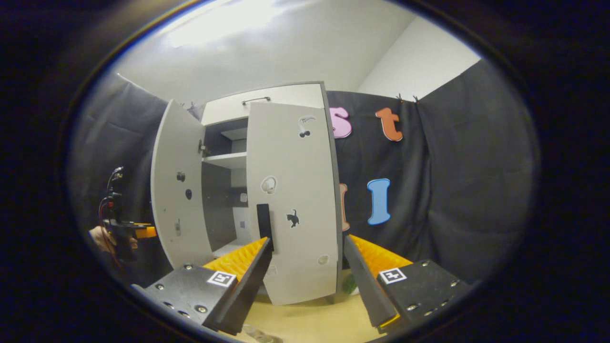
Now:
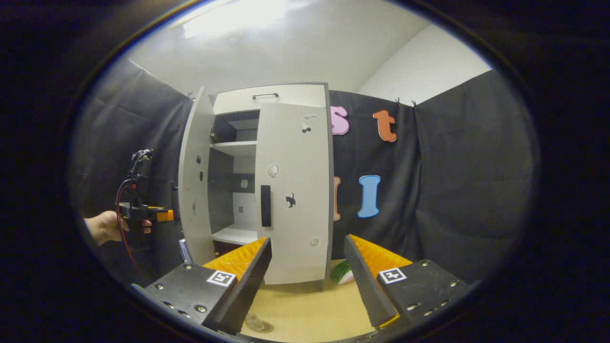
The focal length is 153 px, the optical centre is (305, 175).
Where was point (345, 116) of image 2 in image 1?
[346, 117]
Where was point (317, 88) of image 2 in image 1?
[312, 88]
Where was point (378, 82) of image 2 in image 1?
[376, 80]
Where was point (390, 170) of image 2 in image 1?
[398, 171]
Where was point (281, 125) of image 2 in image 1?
[274, 132]
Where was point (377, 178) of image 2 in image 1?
[386, 181]
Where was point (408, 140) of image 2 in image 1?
[415, 138]
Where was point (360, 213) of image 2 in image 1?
[370, 220]
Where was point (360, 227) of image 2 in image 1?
[371, 235]
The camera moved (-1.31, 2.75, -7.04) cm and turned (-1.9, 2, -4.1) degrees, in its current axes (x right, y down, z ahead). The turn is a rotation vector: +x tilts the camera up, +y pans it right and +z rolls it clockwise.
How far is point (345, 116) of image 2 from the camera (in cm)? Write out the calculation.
In image 1: (346, 117)
Lens distortion: too large to triangulate
Depth by eye ≈ 95.5 cm
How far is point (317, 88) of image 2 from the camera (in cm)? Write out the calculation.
In image 1: (312, 88)
Lens distortion: too large to triangulate
Depth by eye ≈ 61.1 cm
